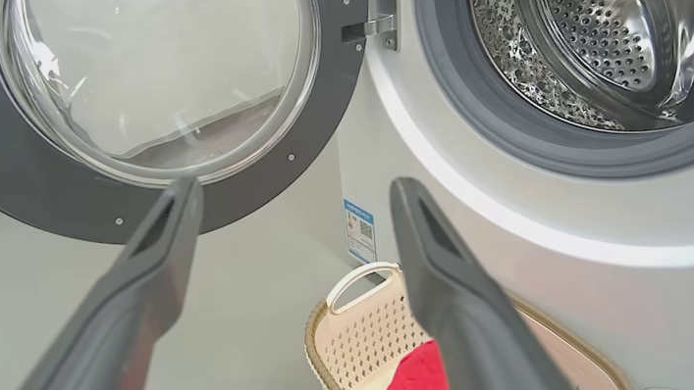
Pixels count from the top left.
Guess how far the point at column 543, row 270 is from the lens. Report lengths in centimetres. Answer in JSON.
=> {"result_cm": 54.2}
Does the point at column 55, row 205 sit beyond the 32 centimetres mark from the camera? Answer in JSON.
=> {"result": true}
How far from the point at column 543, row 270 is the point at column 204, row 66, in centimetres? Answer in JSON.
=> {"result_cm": 40.5}
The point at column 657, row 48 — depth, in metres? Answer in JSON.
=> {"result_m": 0.447}
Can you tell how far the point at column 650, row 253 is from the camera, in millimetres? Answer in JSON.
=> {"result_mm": 459}
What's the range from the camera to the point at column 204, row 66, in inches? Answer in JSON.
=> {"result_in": 17.2}
